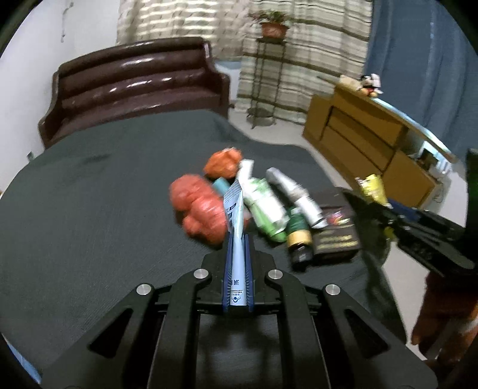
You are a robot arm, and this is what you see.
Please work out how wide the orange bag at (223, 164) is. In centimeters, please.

4.1 cm

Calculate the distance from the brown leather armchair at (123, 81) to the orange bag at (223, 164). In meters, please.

2.003 m

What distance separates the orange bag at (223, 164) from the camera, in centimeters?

23.8 cm

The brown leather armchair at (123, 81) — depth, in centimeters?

138.2 cm

